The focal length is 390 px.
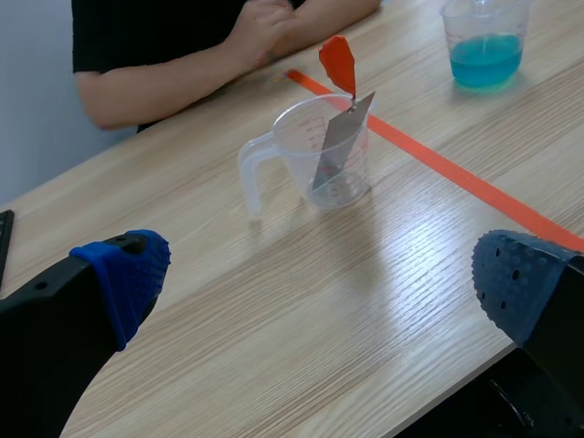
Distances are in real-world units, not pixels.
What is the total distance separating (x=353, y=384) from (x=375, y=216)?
6.46 inches

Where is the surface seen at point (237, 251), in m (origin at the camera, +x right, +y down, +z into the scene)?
(-0.057, 0.034, 0.399)

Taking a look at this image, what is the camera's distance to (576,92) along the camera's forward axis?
412 mm

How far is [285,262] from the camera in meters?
0.371

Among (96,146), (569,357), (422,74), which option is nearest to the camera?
(569,357)

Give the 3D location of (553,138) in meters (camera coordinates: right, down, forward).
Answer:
(0.258, -0.080, 0.379)

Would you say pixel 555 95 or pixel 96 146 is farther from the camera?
pixel 96 146

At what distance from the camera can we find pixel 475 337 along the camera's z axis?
27.3 cm

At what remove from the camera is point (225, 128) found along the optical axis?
57.9cm

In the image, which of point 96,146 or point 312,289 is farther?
point 96,146

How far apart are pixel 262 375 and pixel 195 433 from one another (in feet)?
0.213

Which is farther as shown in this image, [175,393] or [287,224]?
[287,224]

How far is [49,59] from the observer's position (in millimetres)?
710

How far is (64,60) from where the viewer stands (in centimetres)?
72.1

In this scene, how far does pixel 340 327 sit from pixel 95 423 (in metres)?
0.220

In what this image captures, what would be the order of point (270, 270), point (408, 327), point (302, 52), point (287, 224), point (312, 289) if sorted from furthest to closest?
point (302, 52) > point (287, 224) > point (270, 270) > point (312, 289) > point (408, 327)

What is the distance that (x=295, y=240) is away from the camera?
38.6 cm

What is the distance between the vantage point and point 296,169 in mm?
362

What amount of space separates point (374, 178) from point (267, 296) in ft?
0.562

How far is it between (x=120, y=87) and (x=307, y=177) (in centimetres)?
37.5

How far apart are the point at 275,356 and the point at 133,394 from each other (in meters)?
0.128

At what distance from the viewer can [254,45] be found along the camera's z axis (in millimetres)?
641

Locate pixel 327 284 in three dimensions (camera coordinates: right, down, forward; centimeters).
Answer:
(3.1, 5.9, 34.0)
